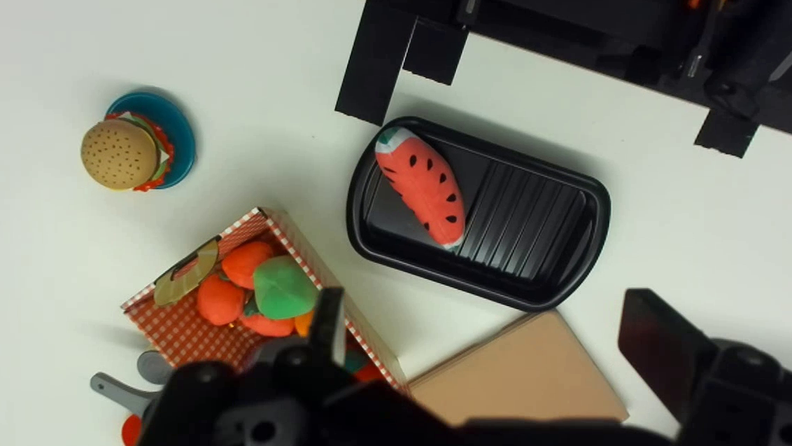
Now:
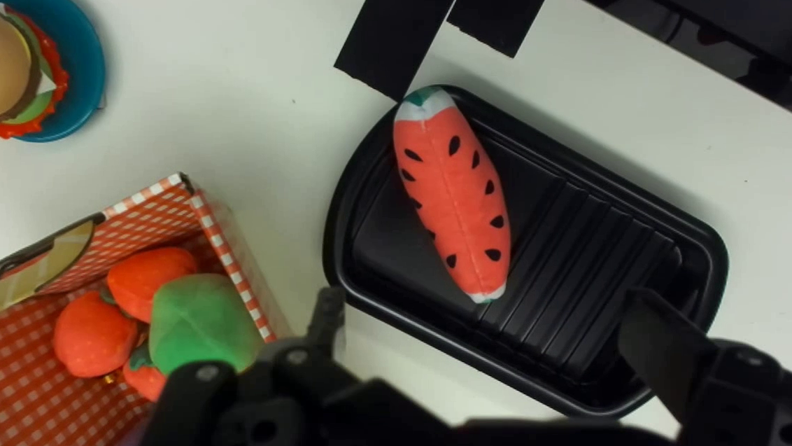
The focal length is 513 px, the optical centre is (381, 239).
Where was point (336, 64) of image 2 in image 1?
[335, 109]
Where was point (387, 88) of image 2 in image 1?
[371, 118]
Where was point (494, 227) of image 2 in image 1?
[449, 201]
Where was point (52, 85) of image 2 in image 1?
[166, 156]
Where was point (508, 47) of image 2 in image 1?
[446, 79]
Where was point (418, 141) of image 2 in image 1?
[390, 163]
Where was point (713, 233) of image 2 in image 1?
[598, 183]
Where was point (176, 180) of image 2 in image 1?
[256, 211]
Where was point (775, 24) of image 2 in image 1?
[638, 22]
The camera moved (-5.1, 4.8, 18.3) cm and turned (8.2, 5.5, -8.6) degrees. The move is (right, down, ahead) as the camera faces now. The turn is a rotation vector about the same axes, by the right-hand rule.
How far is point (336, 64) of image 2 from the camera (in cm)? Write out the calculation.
Same point in image 1: (335, 109)
Lens distortion: small
Without the rotation = (335, 109) rotated by (-8.2, -5.5, 8.6) degrees = (301, 175)
Parallax in y = 175 - 64 = 111 px
Pixels from centre = 175 - 239 = -64 px
Depth = (focal length * move down - pixels from centre * move ahead) / parallax = (513 * 4.8 - (-64) * 18.3) / 111 = (2462.4 - (-1171.2)) / 111 = 3633.6 / 111 = 32.7 cm
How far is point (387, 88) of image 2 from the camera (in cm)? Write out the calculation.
Same point in image 1: (371, 118)
Lens distortion: small
Without the rotation = (371, 118) rotated by (-8.2, -5.5, 8.6) degrees = (335, 189)
Parallax in y = 189 - 88 = 101 px
Pixels from centre = 189 - 239 = -50 px
Depth = (focal length * move down - pixels from centre * move ahead) / parallax = (513 * 4.8 - (-50) * 18.3) / 101 = (2462.4 - (-915)) / 101 = 3377.4 / 101 = 33.4 cm
